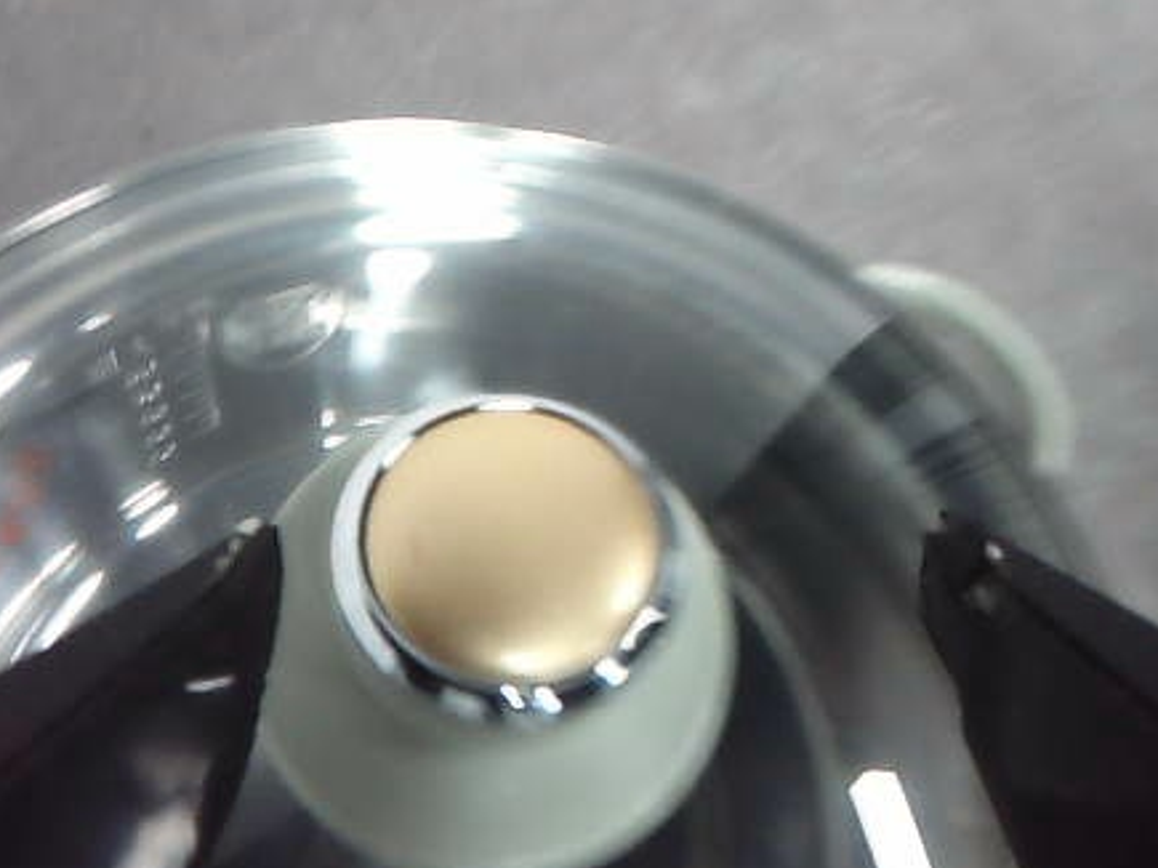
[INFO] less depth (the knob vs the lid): the knob
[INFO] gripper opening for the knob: 3.9 centimetres
